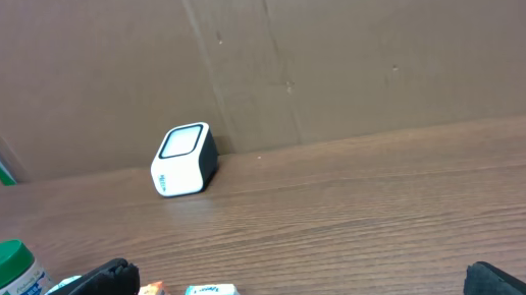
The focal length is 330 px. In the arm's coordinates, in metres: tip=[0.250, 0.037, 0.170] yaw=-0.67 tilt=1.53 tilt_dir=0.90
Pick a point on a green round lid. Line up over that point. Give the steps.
Green round lid: pixel (8, 255)
Spot straight below the gripper: below the image
Error right in the image ≈ -0.307 m
Error up in the image ≈ 0.164 m
Image right, in the arm's axes = (cos(yaw), sin(yaw)) = (cos(-0.67), sin(-0.67)) = (0.784, -0.621)
Image up, in the arm's axes = (-sin(yaw), cos(yaw)) = (0.621, 0.784)
Move = error right × image right + error up × image up = -0.307 × (0.784, -0.621) + 0.164 × (0.621, 0.784) = (-0.139, 0.319) m
Goal = tip + move = (0.250, 0.037) + (-0.139, 0.319) = (0.111, 0.356) m
Length of the move = √((-0.139)² + 0.319²) = 0.348 m
Lined up before moving (within 0.02 m)? 0.348 ≥ 0.02, so no
